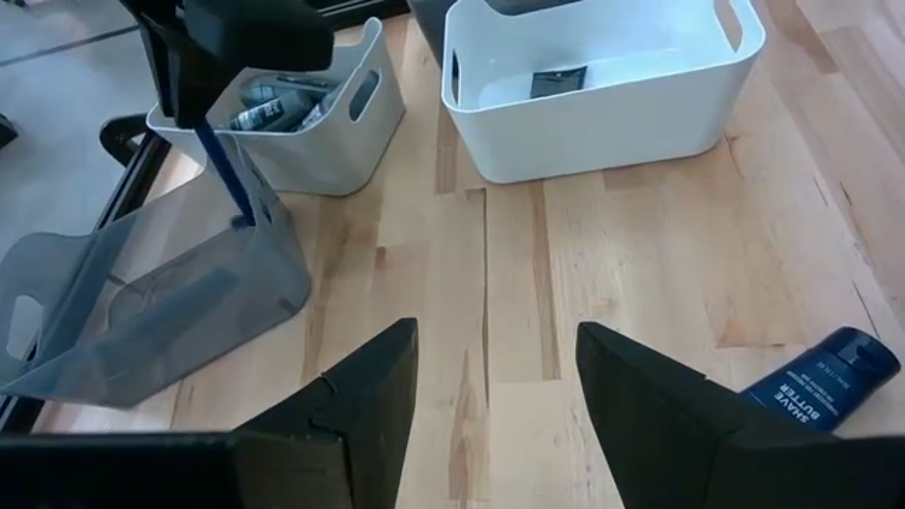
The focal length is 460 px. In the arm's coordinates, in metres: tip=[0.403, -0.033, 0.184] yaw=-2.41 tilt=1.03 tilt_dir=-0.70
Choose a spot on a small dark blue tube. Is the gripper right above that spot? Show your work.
Small dark blue tube: pixel (822, 386)
Spot straight below the gripper: (549, 488)
Error right in the image ≈ 0.132 m
Error up in the image ≈ 0.030 m
Image right, in the arm's axes = (cos(yaw), sin(yaw)) = (cos(-2.41), sin(-2.41)) = (-0.744, -0.668)
Image up, in the arm's axes = (-sin(yaw), cos(yaw)) = (0.668, -0.744)
Move = error right · image right + error up · image up = 0.132 · (-0.744, -0.668) + 0.030 · (0.668, -0.744) = (-0.078, -0.110) m
Target = tip + move = (0.403, -0.033) + (-0.078, -0.110) = (0.325, -0.143) m
Distance to move = √((-0.078)² + (-0.110)²) = 0.135 m
Lined up (within 0.02 m)? 0.135 ≥ 0.02, so no
